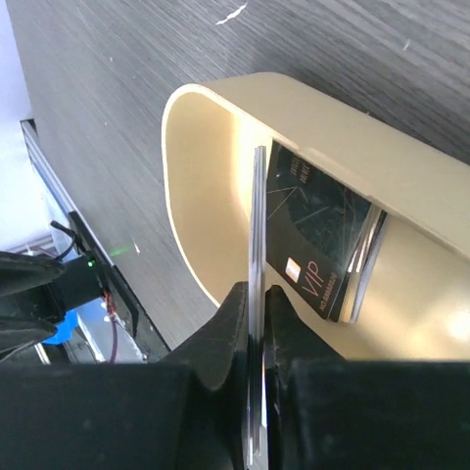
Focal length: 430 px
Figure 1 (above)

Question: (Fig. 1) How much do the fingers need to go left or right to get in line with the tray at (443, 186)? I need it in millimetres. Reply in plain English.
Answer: Something like 50 mm to the right.

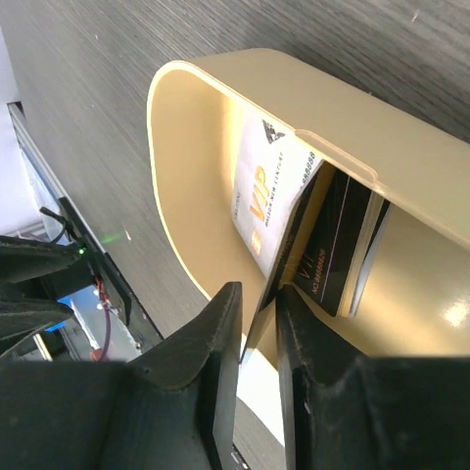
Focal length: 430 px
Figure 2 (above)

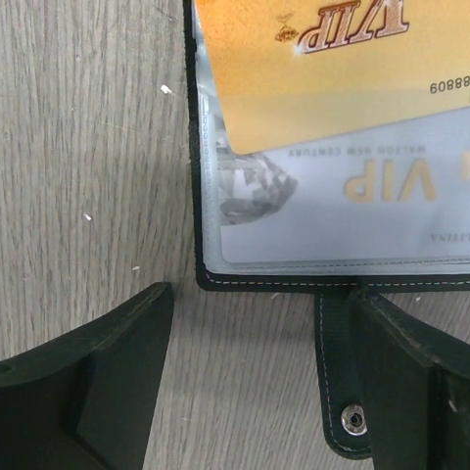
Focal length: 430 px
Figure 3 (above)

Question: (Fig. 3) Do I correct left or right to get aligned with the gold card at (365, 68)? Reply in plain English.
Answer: Pretty sure it's right.

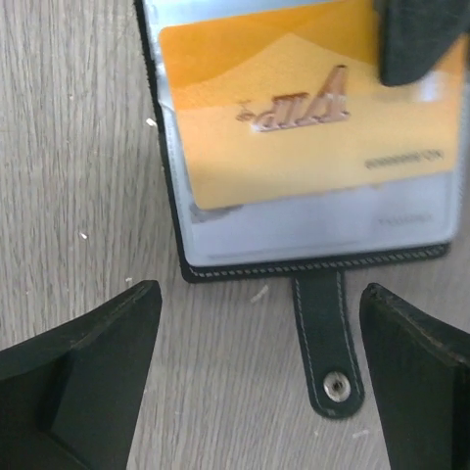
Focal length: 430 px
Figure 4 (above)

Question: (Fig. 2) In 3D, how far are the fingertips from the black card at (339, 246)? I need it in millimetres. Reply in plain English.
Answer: Distance is 34 mm.

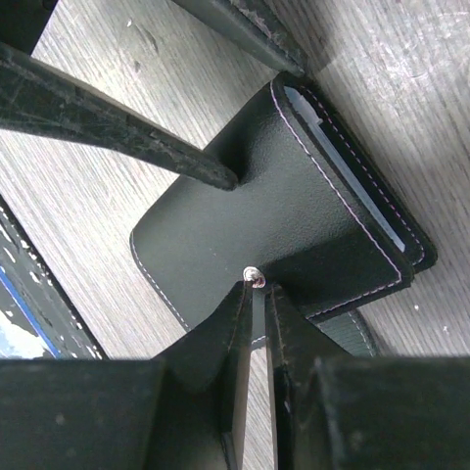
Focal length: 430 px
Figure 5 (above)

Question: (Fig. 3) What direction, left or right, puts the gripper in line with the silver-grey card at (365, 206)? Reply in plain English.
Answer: Looks like right.

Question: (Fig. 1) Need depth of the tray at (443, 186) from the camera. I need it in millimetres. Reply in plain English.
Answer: That's 112 mm.

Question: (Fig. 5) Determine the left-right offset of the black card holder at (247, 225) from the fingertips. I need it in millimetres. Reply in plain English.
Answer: I'd say 3 mm to the left.

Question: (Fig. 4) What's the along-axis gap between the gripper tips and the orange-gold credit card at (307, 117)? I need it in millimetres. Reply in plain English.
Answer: The orange-gold credit card at (307, 117) is 27 mm ahead.

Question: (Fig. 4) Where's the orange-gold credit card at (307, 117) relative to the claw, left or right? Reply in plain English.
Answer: From what I can see, right.

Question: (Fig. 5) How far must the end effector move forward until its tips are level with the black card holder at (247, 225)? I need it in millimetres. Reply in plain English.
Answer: 12 mm ahead.

